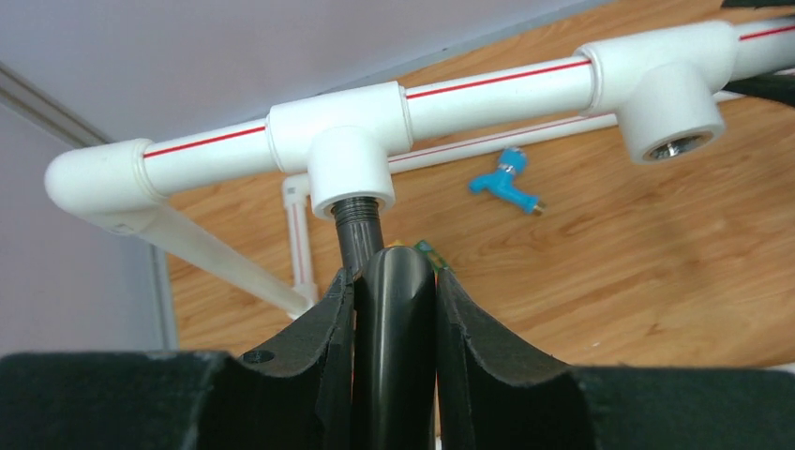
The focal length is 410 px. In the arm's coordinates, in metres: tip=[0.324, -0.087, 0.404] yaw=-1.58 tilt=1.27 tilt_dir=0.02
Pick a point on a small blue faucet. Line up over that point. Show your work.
Small blue faucet: pixel (495, 182)
Spot straight below the gripper: (401, 276)
Error right in the picture ~ 0.096 m
Error up in the picture ~ 0.234 m
Picture right, in the arm's axes = (cos(yaw), sin(yaw)) = (cos(-1.58), sin(-1.58)) = (-0.009, -1.000)
Picture up, in the arm's axes = (-sin(yaw), cos(yaw)) = (1.000, -0.009)
Move = error right * picture right + error up * picture up = 0.096 * (-0.009, -1.000) + 0.234 * (1.000, -0.009) = (0.233, -0.098) m
Target = tip + move = (0.324, -0.087) + (0.233, -0.098) = (0.557, -0.185) m
Length of the move = sqrt(0.233**2 + (-0.098)**2) = 0.253 m
Lined up already (within 0.02 m)? 0.253 >= 0.02, so no
